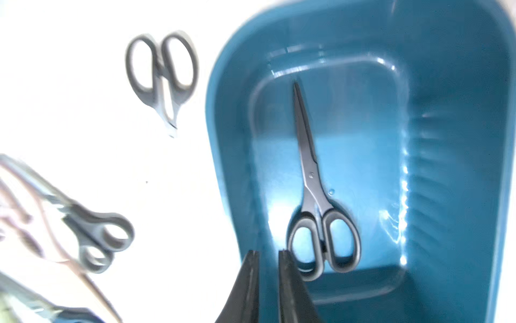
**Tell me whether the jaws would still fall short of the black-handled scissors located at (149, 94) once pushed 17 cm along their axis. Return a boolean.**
false

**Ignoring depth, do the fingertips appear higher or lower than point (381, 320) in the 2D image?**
higher

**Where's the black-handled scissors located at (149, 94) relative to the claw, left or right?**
left

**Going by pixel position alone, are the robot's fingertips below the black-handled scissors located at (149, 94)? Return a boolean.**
true

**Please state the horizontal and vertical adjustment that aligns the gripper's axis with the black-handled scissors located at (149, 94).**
left: 10.3 cm / up: 6.3 cm

